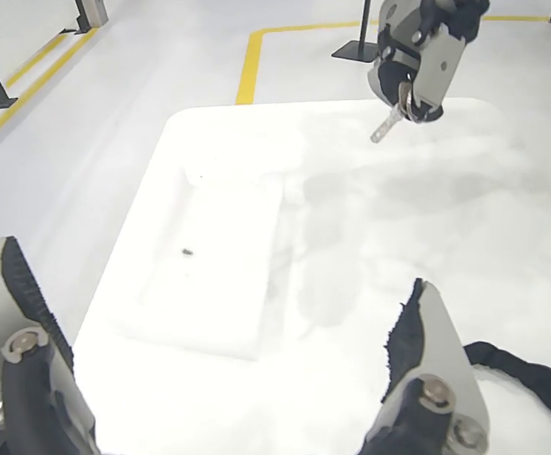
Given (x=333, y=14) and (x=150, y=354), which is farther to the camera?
(x=333, y=14)

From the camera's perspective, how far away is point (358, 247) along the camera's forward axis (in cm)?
46.5

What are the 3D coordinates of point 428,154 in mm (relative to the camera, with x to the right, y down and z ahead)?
(234, -112, 597)

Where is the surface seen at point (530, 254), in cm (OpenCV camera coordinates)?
(29.9, 3.3, 45.7)

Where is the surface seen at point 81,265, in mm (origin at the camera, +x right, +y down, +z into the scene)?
(-738, 140, 1243)

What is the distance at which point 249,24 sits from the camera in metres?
3.00

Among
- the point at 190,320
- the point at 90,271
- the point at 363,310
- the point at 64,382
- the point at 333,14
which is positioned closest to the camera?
the point at 64,382

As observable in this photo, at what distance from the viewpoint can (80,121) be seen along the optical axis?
2.03 m

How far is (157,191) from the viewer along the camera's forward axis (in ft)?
1.57

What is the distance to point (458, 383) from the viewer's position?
89mm

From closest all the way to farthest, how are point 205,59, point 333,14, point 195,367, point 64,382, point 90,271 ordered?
point 64,382, point 195,367, point 90,271, point 205,59, point 333,14

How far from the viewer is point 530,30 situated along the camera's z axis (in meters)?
2.67

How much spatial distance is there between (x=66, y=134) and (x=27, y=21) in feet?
4.72

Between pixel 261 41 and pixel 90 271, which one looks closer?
pixel 90 271

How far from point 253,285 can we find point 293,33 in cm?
285.4

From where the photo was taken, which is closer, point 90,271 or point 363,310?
point 363,310

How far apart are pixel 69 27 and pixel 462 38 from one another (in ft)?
12.82

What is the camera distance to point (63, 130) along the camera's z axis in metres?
1.97

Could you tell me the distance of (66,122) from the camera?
203.9 cm

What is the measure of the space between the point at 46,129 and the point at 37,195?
0.67 meters

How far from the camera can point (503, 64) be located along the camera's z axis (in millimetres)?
2309

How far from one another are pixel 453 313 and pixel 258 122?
0.46 m

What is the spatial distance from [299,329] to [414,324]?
28.8 cm
